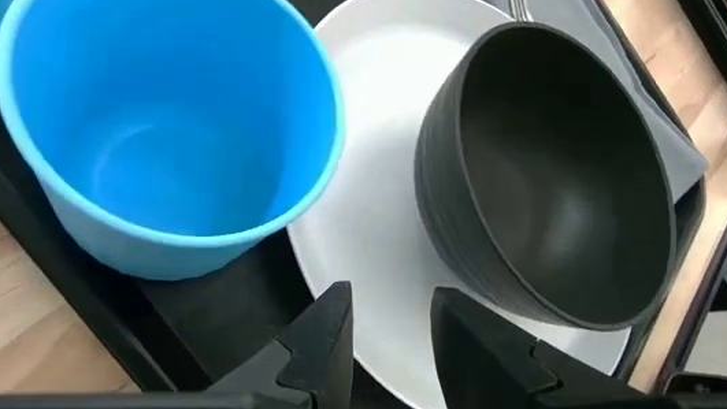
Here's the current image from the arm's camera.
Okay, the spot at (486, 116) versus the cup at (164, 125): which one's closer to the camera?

The cup at (164, 125).

